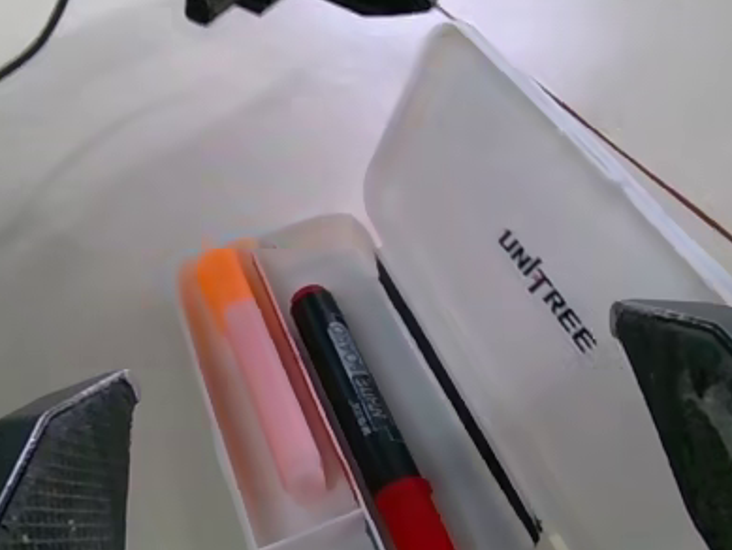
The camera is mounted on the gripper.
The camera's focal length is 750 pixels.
[request] What depth would a depth sensor at the camera report for the orange marker near 249,368?
[reply] 26.0 cm
[request] At which pixel can you see a red marker, and how far away, in cm?
[reply] 371,432, 24.5 cm
